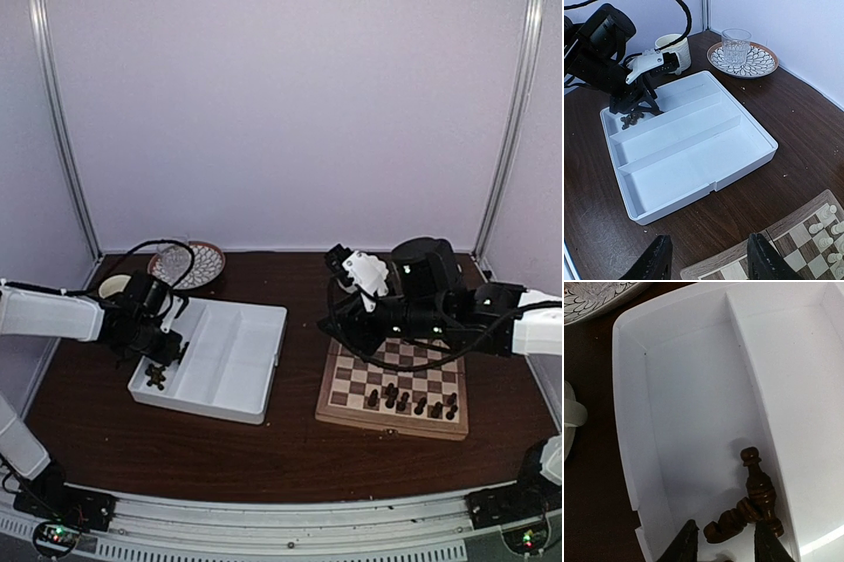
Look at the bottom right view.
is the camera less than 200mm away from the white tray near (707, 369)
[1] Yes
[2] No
1
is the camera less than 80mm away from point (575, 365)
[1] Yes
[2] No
2
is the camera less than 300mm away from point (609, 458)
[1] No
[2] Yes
2
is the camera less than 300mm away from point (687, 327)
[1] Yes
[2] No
1
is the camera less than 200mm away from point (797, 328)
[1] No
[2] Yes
2
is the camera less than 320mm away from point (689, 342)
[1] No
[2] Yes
2
